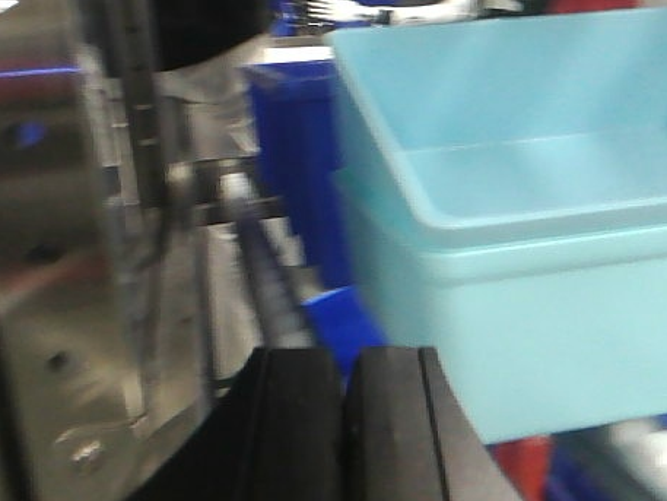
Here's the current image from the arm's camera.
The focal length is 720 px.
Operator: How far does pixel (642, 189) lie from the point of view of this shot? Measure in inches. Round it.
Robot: 20 in
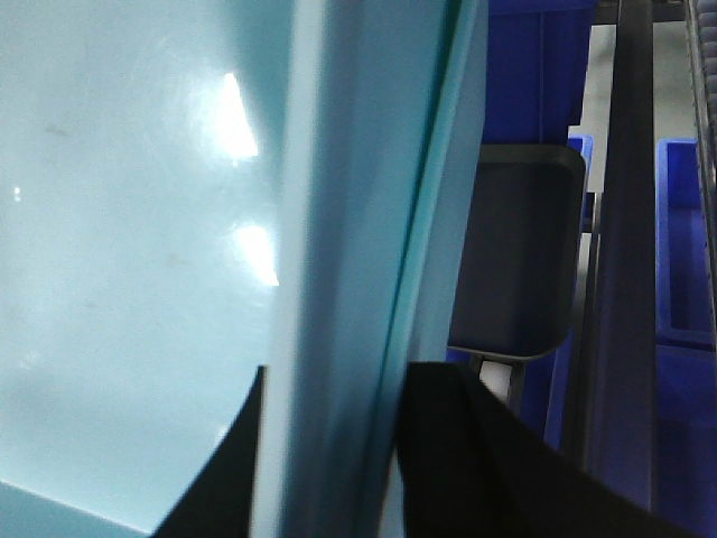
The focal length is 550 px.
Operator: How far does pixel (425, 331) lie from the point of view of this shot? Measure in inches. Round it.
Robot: 5 in
